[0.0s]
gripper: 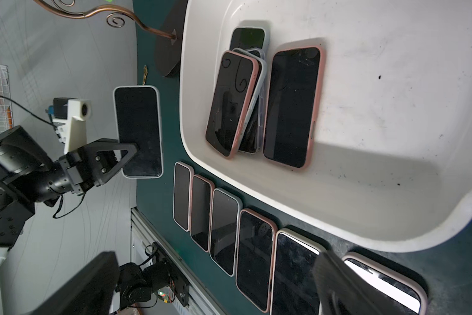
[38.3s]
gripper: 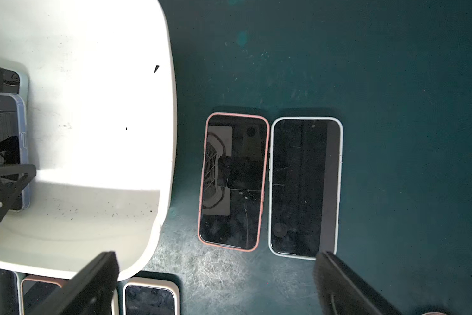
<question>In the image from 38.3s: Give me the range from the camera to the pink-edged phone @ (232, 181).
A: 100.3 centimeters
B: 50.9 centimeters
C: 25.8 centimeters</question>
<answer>C</answer>
